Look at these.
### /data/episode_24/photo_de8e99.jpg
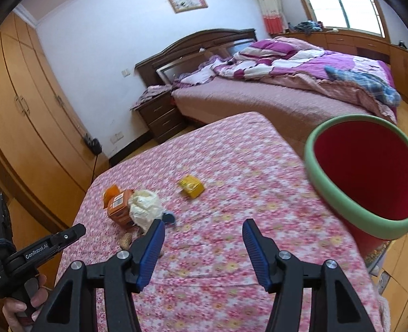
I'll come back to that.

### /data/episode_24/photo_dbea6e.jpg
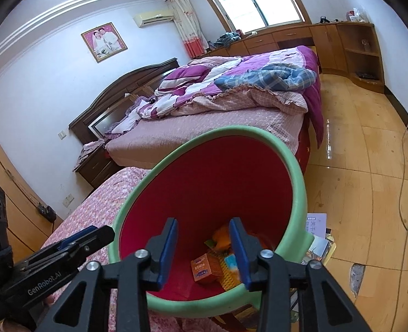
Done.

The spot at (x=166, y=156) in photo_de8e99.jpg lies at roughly 41.1cm from the camera.
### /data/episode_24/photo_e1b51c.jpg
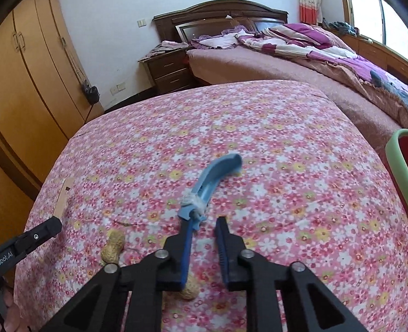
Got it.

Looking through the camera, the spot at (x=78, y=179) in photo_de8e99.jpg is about 88.3cm away.
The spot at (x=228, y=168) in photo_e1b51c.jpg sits 15.1cm from the camera.
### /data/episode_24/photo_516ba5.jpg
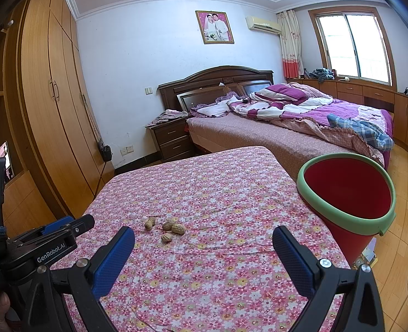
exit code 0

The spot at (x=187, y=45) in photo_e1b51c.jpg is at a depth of 144.4cm.
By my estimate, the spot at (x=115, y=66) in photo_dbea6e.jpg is 194.3cm from the camera.
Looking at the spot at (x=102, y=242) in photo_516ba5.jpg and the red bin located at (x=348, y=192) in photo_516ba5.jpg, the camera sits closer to the spot at (x=102, y=242) in photo_516ba5.jpg.
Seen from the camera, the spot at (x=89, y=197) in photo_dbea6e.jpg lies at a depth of 41.1cm.
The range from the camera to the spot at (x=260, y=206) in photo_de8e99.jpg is 20.8cm.
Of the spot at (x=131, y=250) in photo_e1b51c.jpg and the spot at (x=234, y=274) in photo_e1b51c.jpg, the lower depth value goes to the spot at (x=234, y=274) in photo_e1b51c.jpg.
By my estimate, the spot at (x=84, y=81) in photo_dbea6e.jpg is 165.1cm from the camera.
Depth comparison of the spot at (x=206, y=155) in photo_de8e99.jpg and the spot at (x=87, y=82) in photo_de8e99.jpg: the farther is the spot at (x=87, y=82) in photo_de8e99.jpg.
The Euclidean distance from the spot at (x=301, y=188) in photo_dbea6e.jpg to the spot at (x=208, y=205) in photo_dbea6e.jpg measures 21.7cm.
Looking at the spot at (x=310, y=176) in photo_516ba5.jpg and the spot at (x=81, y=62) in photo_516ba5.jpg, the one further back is the spot at (x=81, y=62) in photo_516ba5.jpg.
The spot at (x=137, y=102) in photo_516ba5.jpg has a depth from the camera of 196.5cm.
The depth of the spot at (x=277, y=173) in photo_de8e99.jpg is 23.7cm.
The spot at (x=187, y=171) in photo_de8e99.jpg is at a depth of 33.1cm.
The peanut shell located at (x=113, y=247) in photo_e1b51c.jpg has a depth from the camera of 11.2cm.
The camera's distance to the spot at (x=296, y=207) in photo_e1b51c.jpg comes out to 11.8cm.
